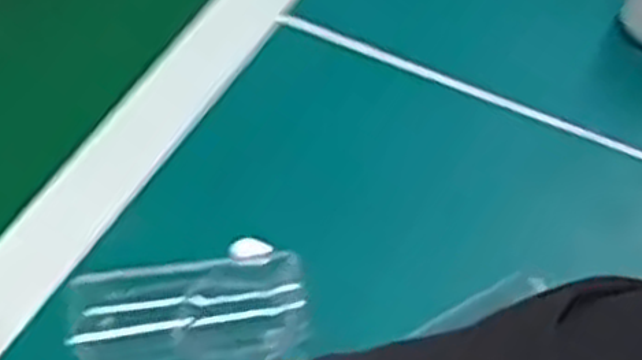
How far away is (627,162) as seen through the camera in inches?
20.86

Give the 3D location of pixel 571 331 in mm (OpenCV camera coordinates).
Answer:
(57, 35, 236)

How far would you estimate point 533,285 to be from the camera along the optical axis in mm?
455

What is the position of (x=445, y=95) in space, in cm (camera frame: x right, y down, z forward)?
(6.7, -4.6, 56.7)

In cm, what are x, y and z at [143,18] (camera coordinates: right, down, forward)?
(-27.0, -24.5, 160.6)

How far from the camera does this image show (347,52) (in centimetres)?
58.4

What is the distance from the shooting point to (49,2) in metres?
1.545

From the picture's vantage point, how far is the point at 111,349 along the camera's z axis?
450 mm

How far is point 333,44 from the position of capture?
0.588 m

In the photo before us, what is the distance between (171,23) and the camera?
5.338 feet

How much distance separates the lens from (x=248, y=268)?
477 mm

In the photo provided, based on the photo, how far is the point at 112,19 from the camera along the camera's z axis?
5.226ft
